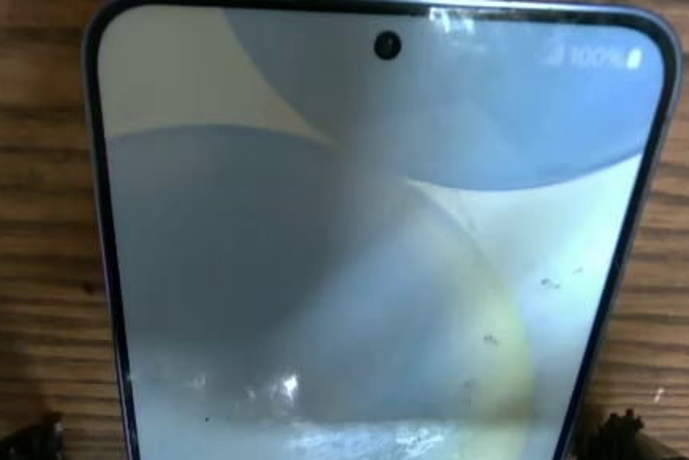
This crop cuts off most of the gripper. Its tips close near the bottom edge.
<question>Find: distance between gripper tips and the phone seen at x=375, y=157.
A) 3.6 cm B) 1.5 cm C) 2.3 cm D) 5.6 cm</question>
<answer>D) 5.6 cm</answer>
